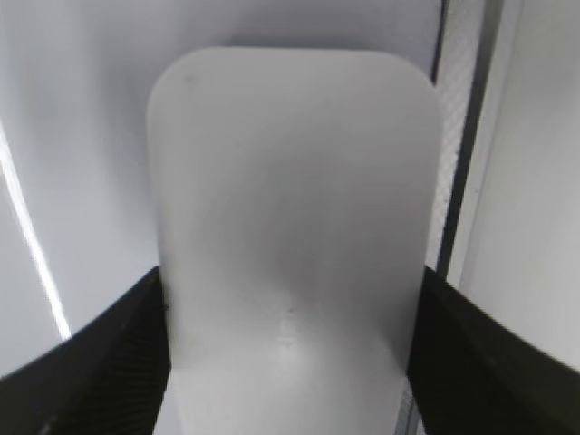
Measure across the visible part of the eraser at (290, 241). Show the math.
True size ≈ 5.6 cm
Edges: (159, 241), (426, 241)
Size in pixels = 426 − 159 = 267 px
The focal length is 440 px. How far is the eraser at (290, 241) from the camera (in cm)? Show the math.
Depth = focal length × true size ÷ size in pixels = 440 × 5.6 ÷ 267 = 9.2 cm
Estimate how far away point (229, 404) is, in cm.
10.9
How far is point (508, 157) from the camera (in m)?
0.112
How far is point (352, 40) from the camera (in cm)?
9.9
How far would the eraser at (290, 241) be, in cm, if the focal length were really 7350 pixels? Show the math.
Depth = focal length × true size ÷ size in pixels = 7350 × 5.6 ÷ 267 = 154.2 cm
